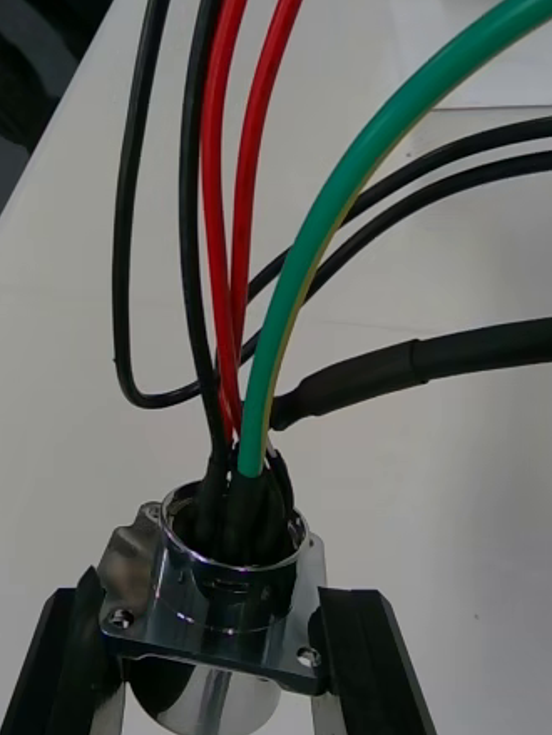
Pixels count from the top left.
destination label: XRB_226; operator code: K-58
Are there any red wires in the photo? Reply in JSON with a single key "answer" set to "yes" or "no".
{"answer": "yes"}

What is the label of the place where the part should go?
XRB_226

Need depth of point x=452, y=552 from the camera. In mm, please.
255 mm

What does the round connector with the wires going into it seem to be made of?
Shiny metal

Point x=166, y=74 or point x=542, y=251, which one's closer?
point x=542, y=251

Find the depth of the flanged socket seen at x=211, y=582. In mm, please.
103 mm

Would you say point x=270, y=192 or point x=323, y=445 is farther from the camera?
point x=270, y=192

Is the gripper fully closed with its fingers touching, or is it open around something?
Open around the metal connector

